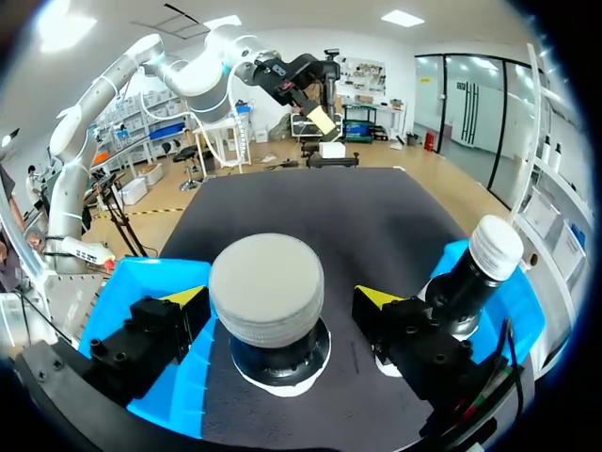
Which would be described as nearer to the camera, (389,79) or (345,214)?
(345,214)

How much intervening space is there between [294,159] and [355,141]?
151.3 centimetres

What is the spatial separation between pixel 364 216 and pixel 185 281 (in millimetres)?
361

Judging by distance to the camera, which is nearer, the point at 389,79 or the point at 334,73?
the point at 334,73

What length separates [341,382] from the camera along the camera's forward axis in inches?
6.44

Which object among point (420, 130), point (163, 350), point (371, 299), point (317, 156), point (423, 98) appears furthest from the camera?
point (420, 130)

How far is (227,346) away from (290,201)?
1.128 ft

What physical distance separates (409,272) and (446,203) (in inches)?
85.50

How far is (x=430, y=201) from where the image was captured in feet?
1.462

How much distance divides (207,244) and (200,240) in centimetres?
2.1

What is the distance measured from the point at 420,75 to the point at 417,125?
51.69 inches

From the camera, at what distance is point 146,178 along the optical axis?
233.5cm

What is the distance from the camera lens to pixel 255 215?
43.1 centimetres

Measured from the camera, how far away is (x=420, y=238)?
0.341 metres

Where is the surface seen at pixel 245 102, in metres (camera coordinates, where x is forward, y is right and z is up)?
(3.330, -0.868, 2.316)

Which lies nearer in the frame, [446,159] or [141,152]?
[446,159]

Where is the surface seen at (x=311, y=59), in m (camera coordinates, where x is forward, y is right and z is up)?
(0.257, 0.037, 0.275)

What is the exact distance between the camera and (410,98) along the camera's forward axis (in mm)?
3364

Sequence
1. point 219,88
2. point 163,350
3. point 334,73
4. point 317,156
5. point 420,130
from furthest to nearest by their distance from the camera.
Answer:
1. point 420,130
2. point 317,156
3. point 334,73
4. point 219,88
5. point 163,350

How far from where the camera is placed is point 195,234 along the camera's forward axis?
38.7cm

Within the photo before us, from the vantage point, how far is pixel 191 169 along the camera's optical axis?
2.596 m

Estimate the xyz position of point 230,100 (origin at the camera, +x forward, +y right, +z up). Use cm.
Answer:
(33.1, -11.8, 23.9)

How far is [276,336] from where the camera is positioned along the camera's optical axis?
0.064 metres
